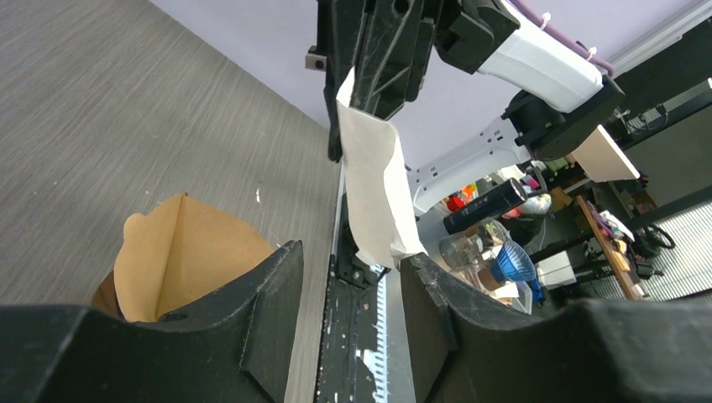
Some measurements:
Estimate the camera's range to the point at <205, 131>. 57.6 centimeters
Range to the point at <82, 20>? 52.5 centimeters
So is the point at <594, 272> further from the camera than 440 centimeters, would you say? no
